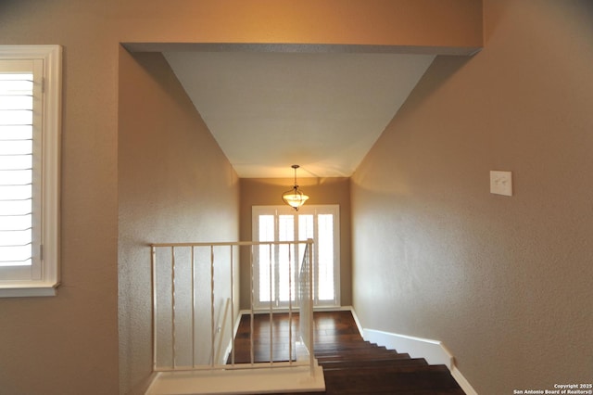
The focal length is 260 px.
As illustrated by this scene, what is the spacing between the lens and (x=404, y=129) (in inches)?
97.0

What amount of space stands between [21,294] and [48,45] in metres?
1.23

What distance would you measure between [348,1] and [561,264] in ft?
5.16

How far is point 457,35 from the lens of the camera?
55.1 inches

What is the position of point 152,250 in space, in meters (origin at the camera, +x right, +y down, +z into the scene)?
(-0.89, 0.33, 1.58)

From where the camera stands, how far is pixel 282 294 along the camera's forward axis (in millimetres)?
5164

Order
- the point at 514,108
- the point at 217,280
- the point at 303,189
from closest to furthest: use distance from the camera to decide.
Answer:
the point at 514,108
the point at 217,280
the point at 303,189

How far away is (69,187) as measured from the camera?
129cm

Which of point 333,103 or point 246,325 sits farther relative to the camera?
point 246,325

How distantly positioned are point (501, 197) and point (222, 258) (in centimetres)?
328

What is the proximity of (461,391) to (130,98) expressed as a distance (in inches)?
102

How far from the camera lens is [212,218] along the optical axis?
10.1ft

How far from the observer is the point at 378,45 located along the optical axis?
55.5 inches

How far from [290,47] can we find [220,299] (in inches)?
122

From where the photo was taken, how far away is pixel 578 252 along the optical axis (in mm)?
960

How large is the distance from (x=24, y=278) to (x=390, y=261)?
2942 millimetres

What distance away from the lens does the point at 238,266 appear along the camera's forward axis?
16.8 feet

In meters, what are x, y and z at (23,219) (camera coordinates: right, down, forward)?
(-1.32, 0.11, 1.25)

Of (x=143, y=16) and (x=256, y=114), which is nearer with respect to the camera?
(x=143, y=16)

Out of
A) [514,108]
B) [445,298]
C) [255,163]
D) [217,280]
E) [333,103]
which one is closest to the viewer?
[514,108]

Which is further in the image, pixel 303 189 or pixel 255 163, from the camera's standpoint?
pixel 303 189

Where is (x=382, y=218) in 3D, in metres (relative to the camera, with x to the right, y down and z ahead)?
(1.07, 0.26, 3.22)

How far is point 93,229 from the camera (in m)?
1.30
